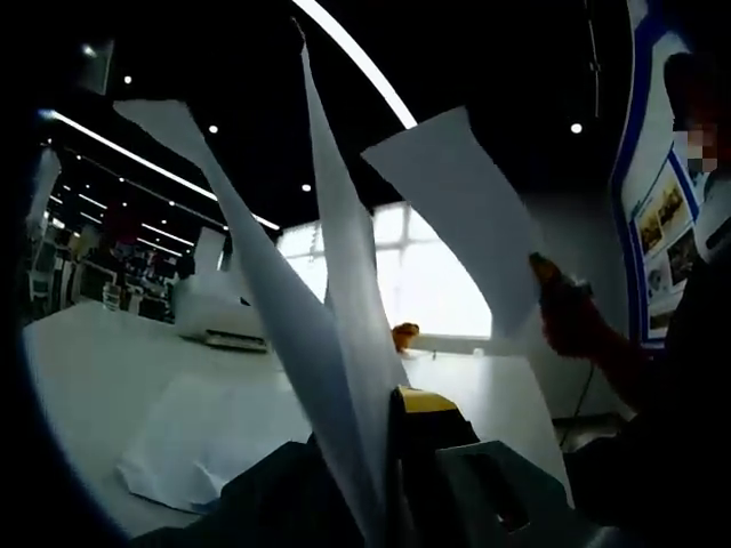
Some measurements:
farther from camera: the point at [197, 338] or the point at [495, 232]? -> point at [197, 338]
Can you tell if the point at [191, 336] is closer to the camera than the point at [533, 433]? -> no
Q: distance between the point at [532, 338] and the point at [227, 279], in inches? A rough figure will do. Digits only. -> 100
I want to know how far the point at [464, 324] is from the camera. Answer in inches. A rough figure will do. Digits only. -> 95
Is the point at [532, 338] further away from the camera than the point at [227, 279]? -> yes
